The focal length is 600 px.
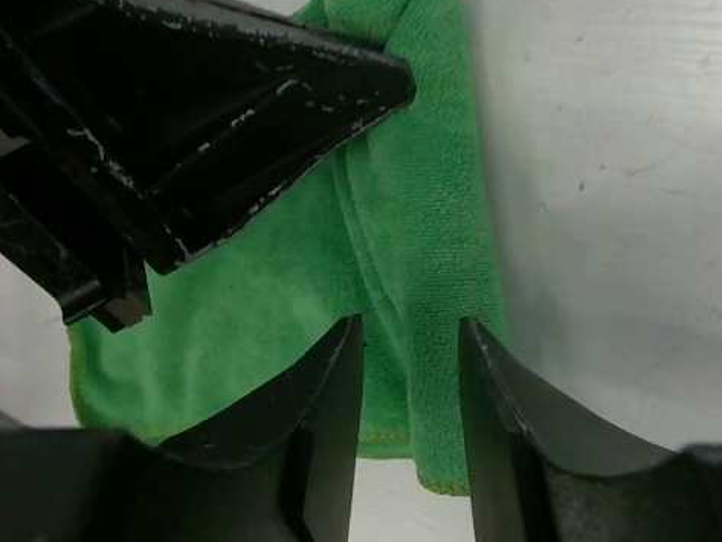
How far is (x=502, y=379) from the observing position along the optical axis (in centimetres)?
9.9

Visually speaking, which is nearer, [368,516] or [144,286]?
[144,286]

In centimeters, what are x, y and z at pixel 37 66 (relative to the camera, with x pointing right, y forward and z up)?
(-6.1, 11.7, 3.9)

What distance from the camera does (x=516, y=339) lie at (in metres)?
0.20

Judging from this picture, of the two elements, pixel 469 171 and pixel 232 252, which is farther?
pixel 232 252

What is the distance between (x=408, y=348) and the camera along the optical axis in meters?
0.18

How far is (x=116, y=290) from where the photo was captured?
140 millimetres

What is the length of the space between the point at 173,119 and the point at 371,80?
0.174 ft

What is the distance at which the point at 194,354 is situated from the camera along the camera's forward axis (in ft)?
0.86

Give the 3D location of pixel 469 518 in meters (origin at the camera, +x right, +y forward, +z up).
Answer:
(0.041, 0.226, -0.094)

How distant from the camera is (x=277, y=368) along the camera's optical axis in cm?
24.3

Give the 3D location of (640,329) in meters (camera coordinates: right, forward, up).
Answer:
(0.084, 0.175, -0.018)

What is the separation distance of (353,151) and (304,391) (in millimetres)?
112

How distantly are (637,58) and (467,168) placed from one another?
0.184ft

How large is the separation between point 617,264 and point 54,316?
310mm

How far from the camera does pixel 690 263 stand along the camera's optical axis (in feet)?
0.54

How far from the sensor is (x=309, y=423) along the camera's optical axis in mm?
83

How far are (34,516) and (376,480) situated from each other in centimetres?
22.8

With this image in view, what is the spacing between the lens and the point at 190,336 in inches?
10.32

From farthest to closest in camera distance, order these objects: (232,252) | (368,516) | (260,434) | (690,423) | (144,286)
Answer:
(368,516), (232,252), (690,423), (144,286), (260,434)

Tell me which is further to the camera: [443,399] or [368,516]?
[368,516]

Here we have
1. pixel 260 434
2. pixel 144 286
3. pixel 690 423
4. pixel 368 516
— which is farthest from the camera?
pixel 368 516

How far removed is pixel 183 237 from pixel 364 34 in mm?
76
